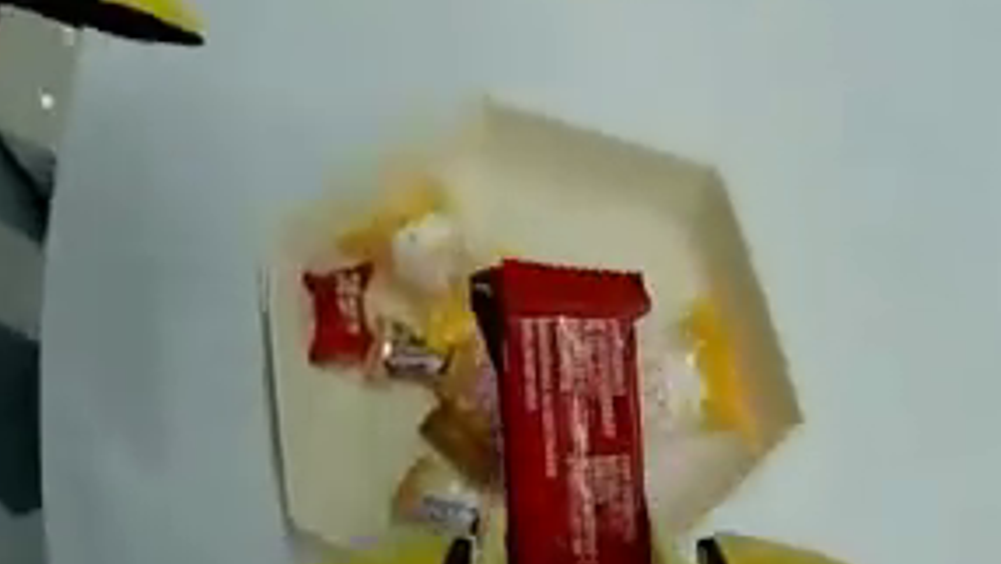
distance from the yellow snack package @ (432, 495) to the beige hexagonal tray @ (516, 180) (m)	0.15
